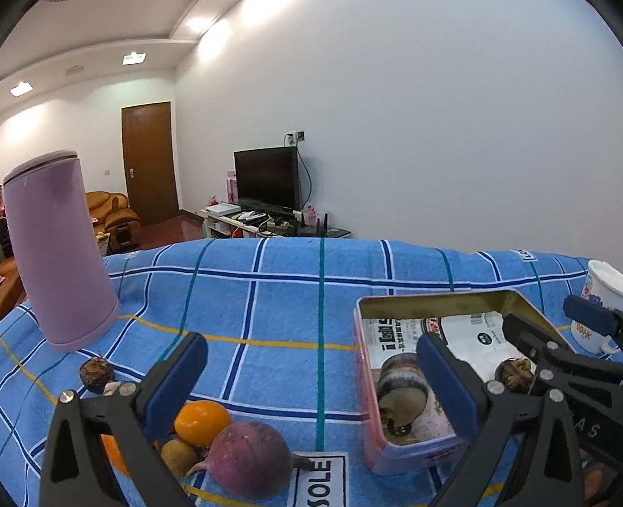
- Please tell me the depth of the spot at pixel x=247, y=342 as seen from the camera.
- Looks like 0.239 m.
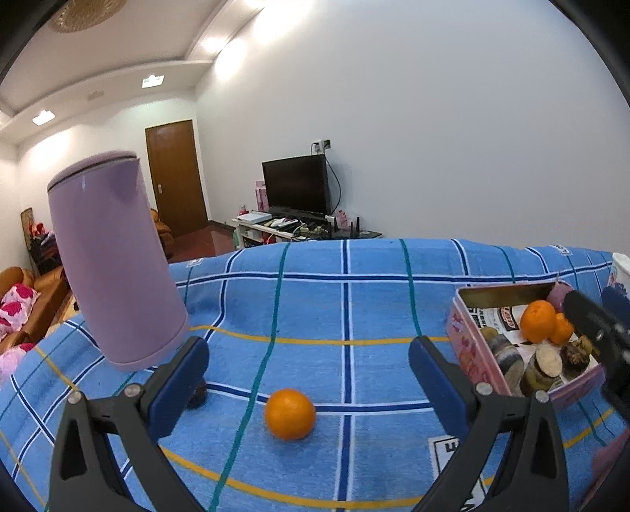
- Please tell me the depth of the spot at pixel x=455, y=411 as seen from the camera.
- Looks like 0.061 m.
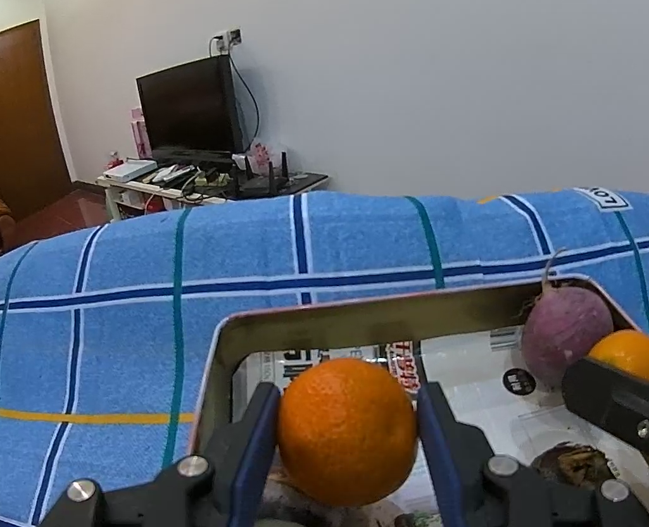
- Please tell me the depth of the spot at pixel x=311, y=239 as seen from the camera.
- Looks like 0.232 m.
